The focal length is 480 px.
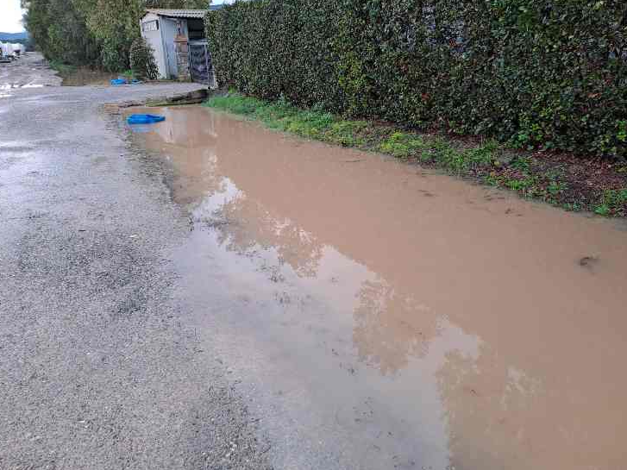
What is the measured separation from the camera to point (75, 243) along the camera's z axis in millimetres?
5213

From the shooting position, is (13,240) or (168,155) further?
(168,155)

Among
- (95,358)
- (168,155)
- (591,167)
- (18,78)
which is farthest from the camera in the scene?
(18,78)

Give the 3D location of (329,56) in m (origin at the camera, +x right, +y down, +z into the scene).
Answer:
(0.38, -4.12, 11.12)

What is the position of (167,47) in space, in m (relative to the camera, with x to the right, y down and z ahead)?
(-8.15, -10.46, 26.92)

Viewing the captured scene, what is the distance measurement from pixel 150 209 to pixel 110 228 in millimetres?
704

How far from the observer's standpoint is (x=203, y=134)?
1157 centimetres

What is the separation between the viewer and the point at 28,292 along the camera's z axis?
417 centimetres

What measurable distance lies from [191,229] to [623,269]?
14.4 ft

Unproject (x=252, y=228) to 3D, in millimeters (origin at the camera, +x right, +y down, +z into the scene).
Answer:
(-716, -71, 5632)

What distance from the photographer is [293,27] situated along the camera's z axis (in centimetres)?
1238

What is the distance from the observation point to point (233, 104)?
1499 cm

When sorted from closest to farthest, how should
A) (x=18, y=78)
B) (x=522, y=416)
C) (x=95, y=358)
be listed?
(x=522, y=416) → (x=95, y=358) → (x=18, y=78)

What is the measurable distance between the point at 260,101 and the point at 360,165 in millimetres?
7725

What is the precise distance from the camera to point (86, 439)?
102 inches

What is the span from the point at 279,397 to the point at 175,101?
624 inches

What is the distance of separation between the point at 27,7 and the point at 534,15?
6875 centimetres

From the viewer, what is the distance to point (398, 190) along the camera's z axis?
22.2 ft

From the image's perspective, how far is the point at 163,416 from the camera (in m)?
2.73

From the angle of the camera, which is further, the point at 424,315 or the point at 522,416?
the point at 424,315

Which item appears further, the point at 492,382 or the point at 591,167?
the point at 591,167

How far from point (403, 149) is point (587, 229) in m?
3.77

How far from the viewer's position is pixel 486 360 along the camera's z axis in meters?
3.23
